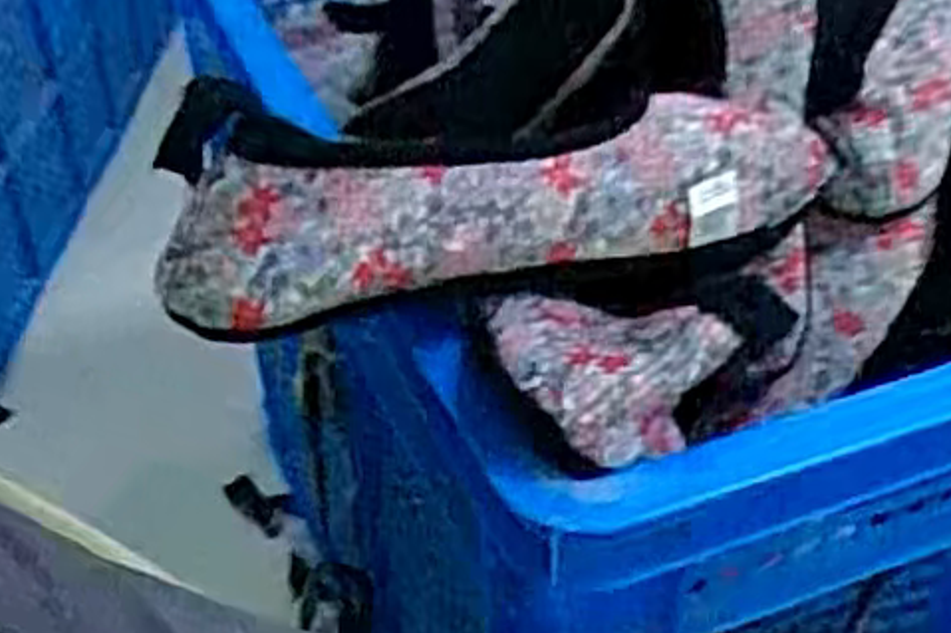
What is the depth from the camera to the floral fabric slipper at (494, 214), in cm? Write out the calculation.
Opposite edges: (157, 159), (826, 184)
Physical size across the line of sight ≈ 23.7 cm
Apparent size = √((826 - 157)² + (184 - 159)²) = 669 px
Focal length ≈ 1310 px
Depth = focal length × physical size / apparent size = 1310 × 23.7 / 669 = 46.4 cm
